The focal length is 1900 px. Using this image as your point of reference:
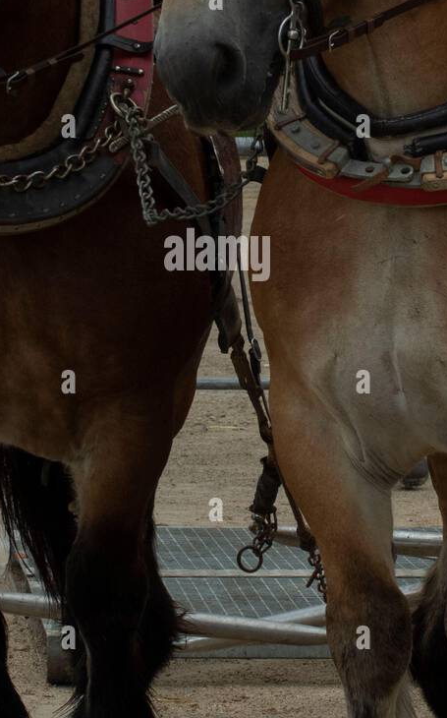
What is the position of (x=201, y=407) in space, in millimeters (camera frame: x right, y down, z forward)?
(-106, 237, 9285)

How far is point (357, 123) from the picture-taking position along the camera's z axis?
3505 mm

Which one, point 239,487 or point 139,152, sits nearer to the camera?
point 139,152

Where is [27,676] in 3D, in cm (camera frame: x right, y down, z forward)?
(-59, 96, 575)

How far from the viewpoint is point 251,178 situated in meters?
3.94

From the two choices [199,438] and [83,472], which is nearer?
[83,472]

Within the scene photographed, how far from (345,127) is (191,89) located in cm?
56

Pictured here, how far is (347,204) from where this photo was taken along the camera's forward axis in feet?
11.7

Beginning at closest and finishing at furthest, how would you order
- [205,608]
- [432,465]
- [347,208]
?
[347,208], [432,465], [205,608]

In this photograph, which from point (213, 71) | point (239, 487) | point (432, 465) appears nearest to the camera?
point (213, 71)

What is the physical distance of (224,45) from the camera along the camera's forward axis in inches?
119

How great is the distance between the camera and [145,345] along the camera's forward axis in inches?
161

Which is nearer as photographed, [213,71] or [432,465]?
[213,71]

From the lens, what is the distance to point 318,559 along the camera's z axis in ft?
15.9

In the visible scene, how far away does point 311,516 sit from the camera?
12.1 ft

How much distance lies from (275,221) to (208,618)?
1987mm

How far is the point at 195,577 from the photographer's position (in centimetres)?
627

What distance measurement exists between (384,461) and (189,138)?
3.67ft

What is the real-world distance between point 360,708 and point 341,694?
1952 millimetres

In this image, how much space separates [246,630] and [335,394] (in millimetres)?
1956

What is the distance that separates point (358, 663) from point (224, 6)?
1328 millimetres

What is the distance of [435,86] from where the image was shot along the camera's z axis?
3480mm

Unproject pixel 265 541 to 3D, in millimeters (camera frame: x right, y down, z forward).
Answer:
(114, 493, 5151)
